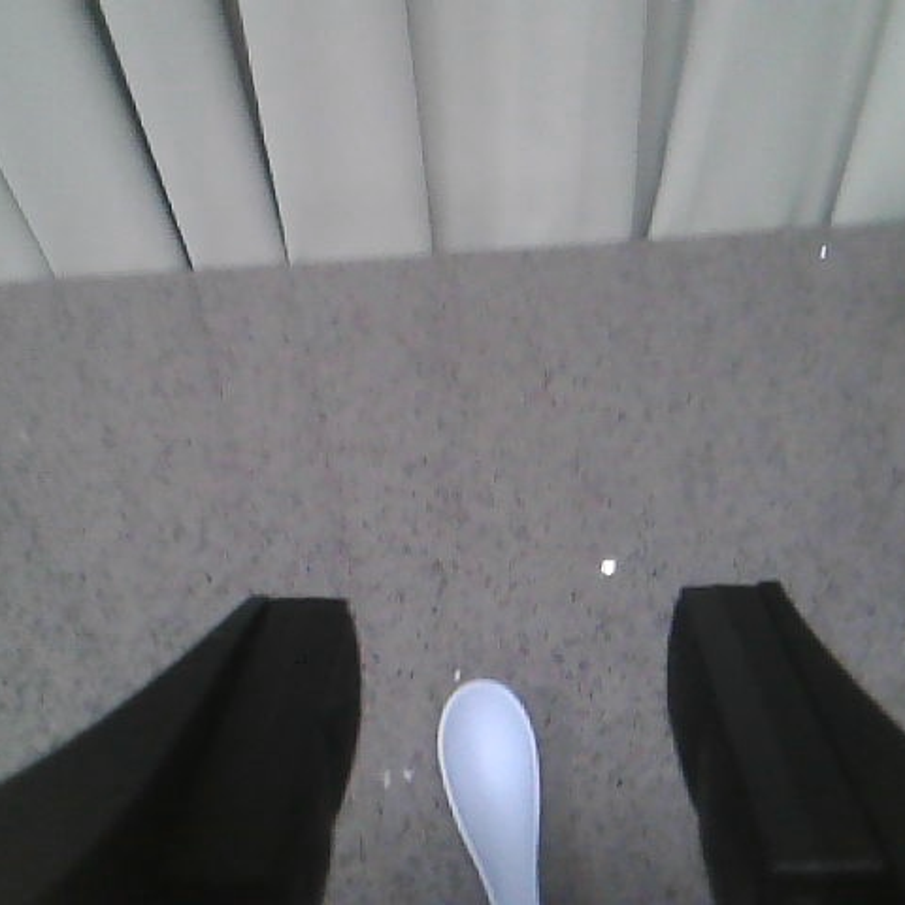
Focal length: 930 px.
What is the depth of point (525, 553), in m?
0.438
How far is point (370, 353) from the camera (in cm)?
54.0
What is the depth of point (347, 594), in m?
0.423
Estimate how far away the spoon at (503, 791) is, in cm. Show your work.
Actual size ≈ 3.3 cm
Edges: (447, 791), (538, 791)
Apparent size = 538 - 447 = 91 px
Distance = focal length * actual size / apparent size = 930 * 3.3 / 91 = 33.7 cm
